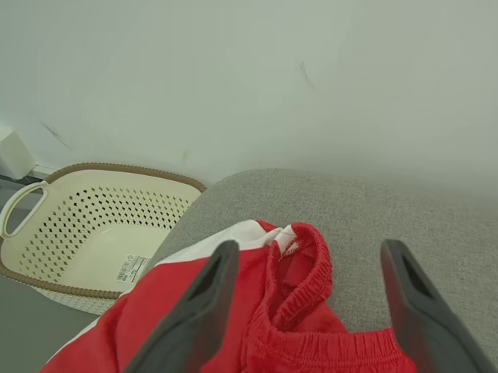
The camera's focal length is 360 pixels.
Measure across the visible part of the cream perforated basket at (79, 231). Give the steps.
Actual size ≈ 22.4 cm
Endpoints: (38, 290), (126, 166)
Size in the image = √((126 - 38)² + (290 - 166)²) = 152 px
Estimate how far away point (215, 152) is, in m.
0.516
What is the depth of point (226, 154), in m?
0.512
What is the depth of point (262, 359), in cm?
18.5
